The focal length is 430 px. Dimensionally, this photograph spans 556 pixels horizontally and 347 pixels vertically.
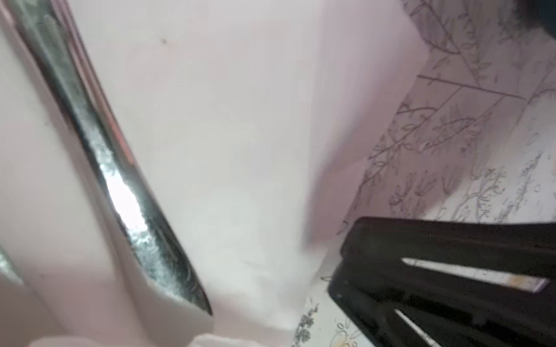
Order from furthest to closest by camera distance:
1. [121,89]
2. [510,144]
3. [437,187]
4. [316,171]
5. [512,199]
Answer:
[512,199]
[510,144]
[437,187]
[316,171]
[121,89]

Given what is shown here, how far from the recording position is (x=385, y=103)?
0.482 feet

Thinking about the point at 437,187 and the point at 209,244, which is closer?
the point at 209,244

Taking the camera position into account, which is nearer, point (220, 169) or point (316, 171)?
point (220, 169)

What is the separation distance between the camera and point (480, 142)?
0.208 metres

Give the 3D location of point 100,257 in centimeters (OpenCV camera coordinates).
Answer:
(-3.9, 1.7, 8.7)

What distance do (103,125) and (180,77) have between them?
0.062ft

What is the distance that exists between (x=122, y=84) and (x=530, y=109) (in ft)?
0.700

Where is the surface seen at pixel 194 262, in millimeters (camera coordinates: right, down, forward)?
(-22, 21, 106)

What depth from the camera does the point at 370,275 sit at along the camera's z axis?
115mm

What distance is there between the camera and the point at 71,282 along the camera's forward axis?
8.3cm

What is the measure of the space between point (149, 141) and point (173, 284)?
0.118 feet

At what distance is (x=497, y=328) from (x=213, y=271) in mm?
66

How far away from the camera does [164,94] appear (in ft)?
0.285

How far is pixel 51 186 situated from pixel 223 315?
0.207 feet

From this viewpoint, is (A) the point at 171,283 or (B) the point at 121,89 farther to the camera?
(A) the point at 171,283

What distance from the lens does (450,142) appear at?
0.188 metres

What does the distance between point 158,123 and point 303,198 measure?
0.056 meters

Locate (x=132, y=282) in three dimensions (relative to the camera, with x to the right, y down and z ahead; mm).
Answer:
(-34, 24, 94)

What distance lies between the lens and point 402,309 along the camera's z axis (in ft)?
0.381

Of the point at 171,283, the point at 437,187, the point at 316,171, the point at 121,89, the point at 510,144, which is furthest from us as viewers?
the point at 510,144

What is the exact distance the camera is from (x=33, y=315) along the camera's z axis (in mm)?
79

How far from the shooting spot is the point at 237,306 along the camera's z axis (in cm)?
12.2
